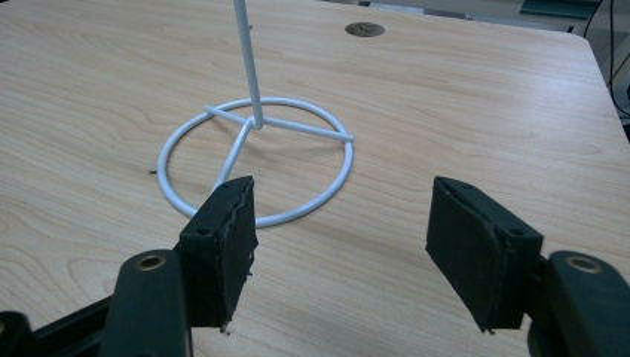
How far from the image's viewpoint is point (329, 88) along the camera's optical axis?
0.985ft

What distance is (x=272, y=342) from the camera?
14.3 cm

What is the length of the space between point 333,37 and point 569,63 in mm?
252

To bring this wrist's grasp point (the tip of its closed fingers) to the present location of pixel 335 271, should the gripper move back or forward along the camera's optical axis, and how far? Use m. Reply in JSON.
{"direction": "forward", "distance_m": 0.055}

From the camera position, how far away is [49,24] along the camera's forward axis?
16.93 inches

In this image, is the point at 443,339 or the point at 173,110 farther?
the point at 173,110

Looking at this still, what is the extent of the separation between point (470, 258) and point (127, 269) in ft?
0.257

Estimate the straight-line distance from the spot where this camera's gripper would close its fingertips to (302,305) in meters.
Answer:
0.071

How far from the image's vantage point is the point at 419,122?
0.259m

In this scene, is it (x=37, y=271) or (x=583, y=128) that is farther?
(x=583, y=128)

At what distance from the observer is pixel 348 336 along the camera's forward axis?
14.5 cm

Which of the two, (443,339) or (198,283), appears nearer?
(198,283)

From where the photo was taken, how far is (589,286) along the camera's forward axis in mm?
58

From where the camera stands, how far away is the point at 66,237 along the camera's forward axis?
0.184 metres

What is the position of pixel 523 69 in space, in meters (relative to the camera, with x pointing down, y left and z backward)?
(-0.110, -0.212, -0.324)

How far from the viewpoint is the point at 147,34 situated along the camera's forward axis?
1.313 ft

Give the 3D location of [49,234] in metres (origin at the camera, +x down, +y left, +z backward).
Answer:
(0.033, 0.153, -0.185)

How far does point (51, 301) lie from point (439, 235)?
18.2 cm

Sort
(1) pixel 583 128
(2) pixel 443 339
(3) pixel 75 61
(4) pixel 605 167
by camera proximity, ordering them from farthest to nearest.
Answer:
(3) pixel 75 61
(1) pixel 583 128
(4) pixel 605 167
(2) pixel 443 339

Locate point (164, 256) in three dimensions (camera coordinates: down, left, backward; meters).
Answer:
(0.016, 0.031, -0.067)

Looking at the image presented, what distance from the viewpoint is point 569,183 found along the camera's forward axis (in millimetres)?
210

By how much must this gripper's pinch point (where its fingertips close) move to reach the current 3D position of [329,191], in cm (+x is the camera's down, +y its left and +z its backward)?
(0.2, 0.0, -9.0)

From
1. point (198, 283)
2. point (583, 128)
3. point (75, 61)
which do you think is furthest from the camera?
point (75, 61)

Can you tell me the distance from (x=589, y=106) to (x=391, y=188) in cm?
20.7

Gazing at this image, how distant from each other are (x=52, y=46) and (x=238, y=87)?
25.7 cm

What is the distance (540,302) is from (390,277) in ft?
0.330

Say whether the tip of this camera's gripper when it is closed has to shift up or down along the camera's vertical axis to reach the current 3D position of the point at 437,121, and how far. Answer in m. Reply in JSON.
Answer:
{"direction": "up", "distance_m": 0.053}
